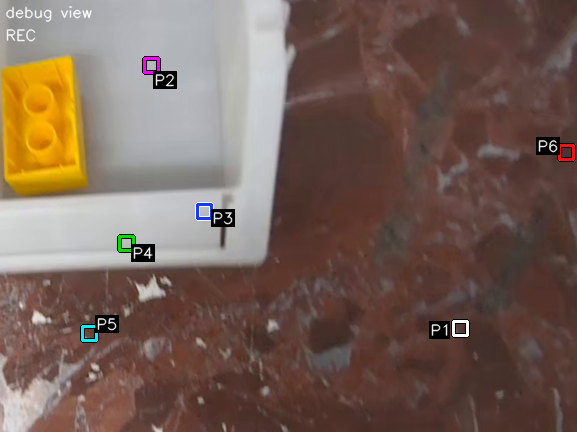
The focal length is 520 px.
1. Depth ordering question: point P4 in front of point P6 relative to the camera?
Yes.
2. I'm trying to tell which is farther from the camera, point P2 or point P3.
point P2
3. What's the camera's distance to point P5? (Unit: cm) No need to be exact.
21
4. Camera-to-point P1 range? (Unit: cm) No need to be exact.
24
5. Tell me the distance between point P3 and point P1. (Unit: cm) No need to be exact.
11
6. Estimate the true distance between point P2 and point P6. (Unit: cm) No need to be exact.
17
